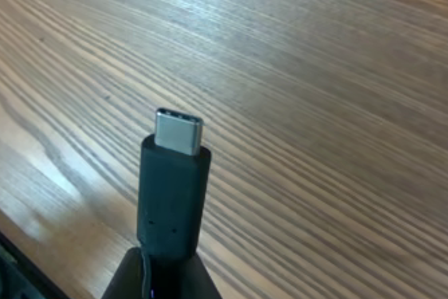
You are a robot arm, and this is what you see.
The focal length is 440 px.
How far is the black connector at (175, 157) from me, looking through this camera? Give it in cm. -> 7.9
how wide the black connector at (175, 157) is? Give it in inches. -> 0.5
